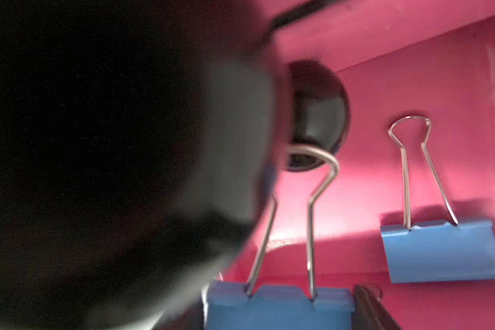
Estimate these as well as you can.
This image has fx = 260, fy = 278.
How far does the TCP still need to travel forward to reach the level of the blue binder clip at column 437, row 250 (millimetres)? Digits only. 40
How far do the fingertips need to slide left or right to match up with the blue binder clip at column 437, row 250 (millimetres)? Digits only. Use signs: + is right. 84
